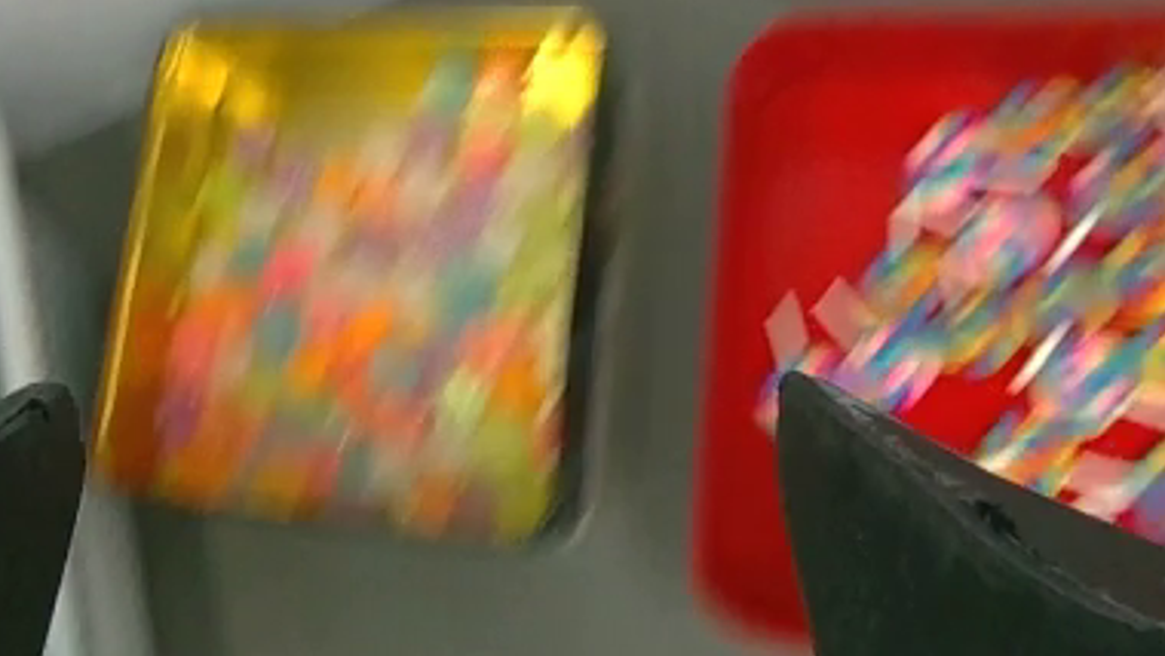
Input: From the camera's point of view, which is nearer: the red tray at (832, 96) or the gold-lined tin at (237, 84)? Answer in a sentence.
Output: The red tray is closest.
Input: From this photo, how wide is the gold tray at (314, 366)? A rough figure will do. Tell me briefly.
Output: Close to 0.17 metres.
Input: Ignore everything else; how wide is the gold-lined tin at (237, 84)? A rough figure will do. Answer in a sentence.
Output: I'd put it at 0.17 metres.
